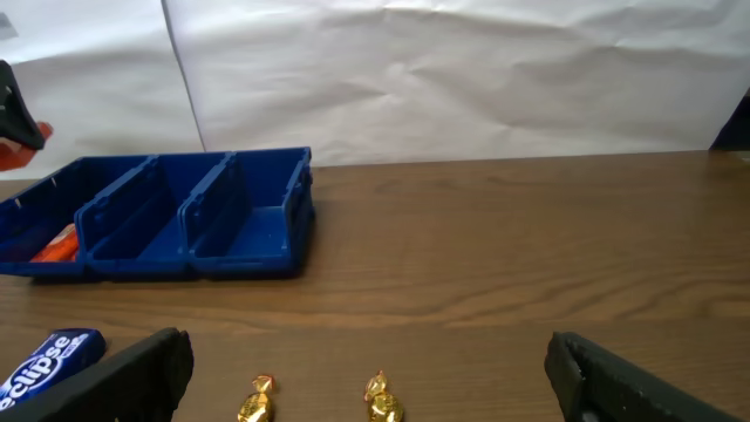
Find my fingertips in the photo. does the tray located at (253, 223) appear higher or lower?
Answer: higher
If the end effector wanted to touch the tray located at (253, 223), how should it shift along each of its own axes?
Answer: left: 15.0 cm; down: 15.5 cm; forward: 32.7 cm
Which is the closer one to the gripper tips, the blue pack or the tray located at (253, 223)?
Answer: blue pack
